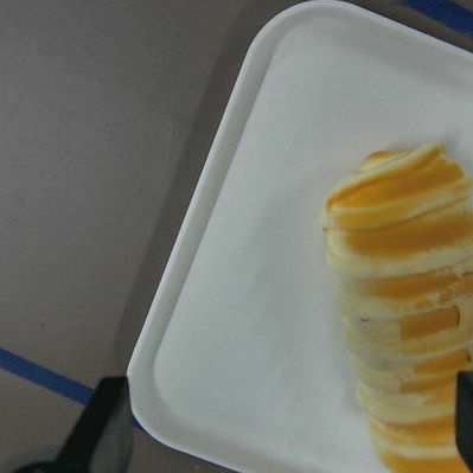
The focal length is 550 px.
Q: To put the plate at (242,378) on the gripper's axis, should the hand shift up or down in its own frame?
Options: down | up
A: down
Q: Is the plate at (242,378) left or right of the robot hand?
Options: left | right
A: left
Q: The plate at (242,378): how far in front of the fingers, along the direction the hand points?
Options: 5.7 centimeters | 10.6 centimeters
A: 10.6 centimeters
